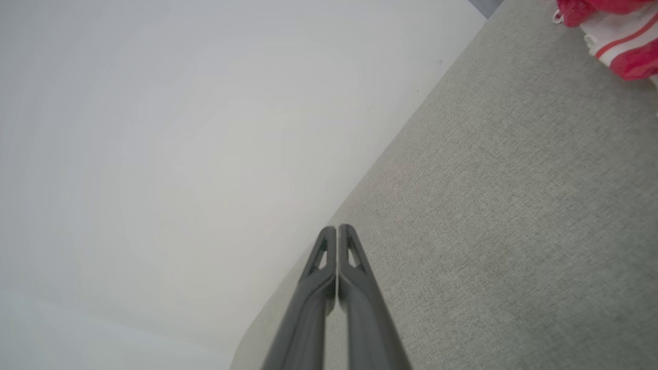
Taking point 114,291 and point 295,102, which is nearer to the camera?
point 295,102

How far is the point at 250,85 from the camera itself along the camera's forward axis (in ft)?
1.71

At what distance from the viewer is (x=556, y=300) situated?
0.13m

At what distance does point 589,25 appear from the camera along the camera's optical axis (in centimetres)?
17.1

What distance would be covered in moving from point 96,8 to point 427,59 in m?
0.57

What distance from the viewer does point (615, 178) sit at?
132 millimetres

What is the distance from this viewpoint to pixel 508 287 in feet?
0.51

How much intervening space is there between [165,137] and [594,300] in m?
0.64

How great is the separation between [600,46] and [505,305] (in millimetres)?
165

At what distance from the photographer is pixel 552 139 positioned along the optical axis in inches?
6.79

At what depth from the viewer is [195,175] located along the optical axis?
0.58m

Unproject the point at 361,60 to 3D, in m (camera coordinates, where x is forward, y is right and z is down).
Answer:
(0.513, 0.063, -0.238)

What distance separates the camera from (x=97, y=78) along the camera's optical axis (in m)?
0.47

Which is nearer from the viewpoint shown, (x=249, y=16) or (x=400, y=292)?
(x=400, y=292)

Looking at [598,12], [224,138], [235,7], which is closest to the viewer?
[598,12]

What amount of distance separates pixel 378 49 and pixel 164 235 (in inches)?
24.85

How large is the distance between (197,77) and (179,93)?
48mm

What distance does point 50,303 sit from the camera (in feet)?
2.37

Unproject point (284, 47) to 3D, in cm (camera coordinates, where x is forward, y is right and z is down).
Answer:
(49.5, -8.1, -25.4)

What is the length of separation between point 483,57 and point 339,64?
28.1 centimetres

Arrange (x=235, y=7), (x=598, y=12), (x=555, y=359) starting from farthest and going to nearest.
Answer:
(x=235, y=7)
(x=598, y=12)
(x=555, y=359)

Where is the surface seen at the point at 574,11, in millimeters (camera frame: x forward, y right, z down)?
(172, 167, -119)

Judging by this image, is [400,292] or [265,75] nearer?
[400,292]
